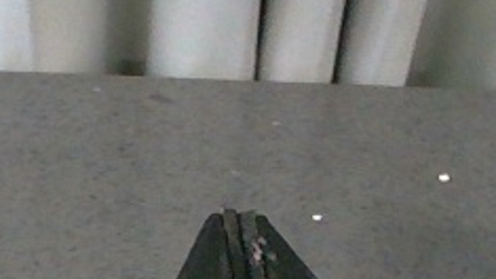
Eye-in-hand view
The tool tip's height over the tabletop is 26 cm.
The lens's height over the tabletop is 33 cm.
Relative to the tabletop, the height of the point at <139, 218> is 0 cm.
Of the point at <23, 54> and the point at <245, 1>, the point at <245, 1> is higher.
